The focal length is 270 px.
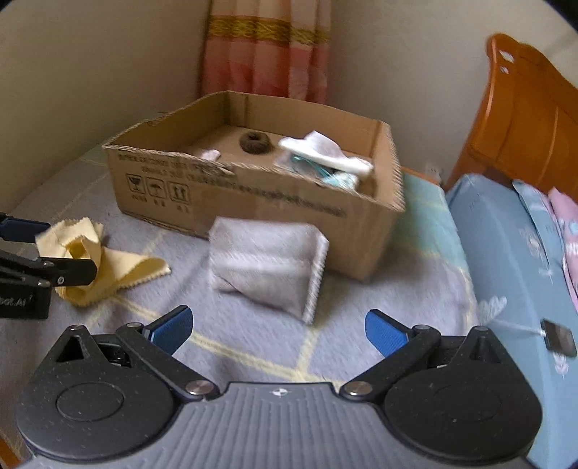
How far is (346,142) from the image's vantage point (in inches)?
14.69

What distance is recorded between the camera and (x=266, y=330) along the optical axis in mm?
181

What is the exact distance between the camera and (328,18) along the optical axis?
581mm

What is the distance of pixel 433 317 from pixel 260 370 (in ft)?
0.485

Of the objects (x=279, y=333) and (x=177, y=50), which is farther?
(x=177, y=50)

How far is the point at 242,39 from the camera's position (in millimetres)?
534

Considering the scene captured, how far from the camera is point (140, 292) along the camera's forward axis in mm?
186

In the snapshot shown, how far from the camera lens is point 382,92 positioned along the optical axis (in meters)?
0.872

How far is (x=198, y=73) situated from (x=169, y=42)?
0.563 feet

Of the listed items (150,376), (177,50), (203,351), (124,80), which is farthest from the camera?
(177,50)

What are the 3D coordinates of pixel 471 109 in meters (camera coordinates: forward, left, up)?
(0.776, -0.771, 0.563)

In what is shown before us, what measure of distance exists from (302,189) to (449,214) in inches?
11.02

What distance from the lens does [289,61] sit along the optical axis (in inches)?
22.80

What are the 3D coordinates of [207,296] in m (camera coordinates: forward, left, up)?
(0.194, 0.055, -0.036)

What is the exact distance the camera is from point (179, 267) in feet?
0.684

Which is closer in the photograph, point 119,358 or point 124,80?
point 119,358

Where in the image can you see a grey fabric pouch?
[267,267]

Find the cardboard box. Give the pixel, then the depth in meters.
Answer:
(252, 202), 0.189 meters

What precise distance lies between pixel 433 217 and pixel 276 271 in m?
0.245
